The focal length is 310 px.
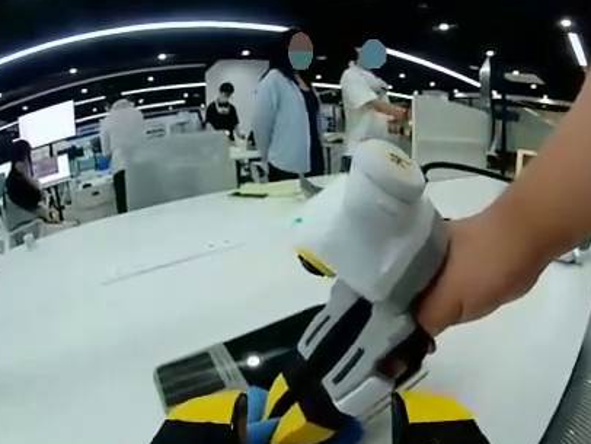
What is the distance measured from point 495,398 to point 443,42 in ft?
19.078

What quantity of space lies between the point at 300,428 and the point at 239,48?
20.668 feet

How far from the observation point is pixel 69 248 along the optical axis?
0.696 metres

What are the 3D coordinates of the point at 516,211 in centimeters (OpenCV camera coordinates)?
(12.0, -0.9, 13.9)

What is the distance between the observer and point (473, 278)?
149mm

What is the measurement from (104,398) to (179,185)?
1078 mm

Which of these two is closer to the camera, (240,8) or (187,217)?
(187,217)

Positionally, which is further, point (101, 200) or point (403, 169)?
point (101, 200)

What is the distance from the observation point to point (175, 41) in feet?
14.719

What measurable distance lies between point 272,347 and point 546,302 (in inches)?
15.46

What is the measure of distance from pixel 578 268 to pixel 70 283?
1.004m

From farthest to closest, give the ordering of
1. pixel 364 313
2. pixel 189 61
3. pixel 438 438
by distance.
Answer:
pixel 189 61 > pixel 364 313 > pixel 438 438

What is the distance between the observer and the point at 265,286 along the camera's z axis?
1.450 feet

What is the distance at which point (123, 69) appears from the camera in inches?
191.86

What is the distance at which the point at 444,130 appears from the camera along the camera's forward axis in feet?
4.139

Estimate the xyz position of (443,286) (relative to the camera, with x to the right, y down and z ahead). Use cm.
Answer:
(8.3, 3.4, 15.6)

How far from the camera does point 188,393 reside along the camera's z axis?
0.783ft

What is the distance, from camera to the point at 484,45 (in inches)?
158.35

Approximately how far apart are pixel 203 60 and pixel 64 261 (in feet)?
19.931

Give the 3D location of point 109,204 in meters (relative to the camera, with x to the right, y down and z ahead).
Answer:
(-1.602, -0.194, 2.330)

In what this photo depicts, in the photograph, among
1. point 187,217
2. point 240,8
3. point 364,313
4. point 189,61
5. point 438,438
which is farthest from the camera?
point 189,61

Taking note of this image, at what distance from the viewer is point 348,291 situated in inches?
8.11

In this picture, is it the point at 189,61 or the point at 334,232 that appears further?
the point at 189,61
